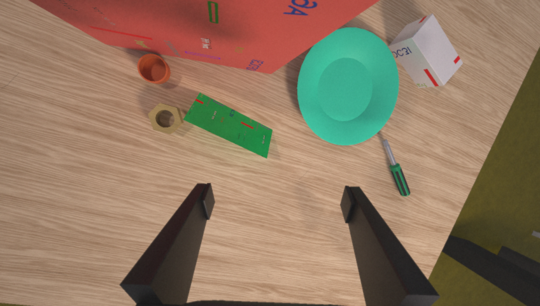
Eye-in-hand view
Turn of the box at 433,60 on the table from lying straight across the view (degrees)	42
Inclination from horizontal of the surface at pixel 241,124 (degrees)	47
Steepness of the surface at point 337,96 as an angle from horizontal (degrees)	0
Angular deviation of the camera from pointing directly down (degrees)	17
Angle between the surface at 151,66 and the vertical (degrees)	90
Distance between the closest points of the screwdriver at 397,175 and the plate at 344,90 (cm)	2
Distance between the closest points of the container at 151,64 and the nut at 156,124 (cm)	2
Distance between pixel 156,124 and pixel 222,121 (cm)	8
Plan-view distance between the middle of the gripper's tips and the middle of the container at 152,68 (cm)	14
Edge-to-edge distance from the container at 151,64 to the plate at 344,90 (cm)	15
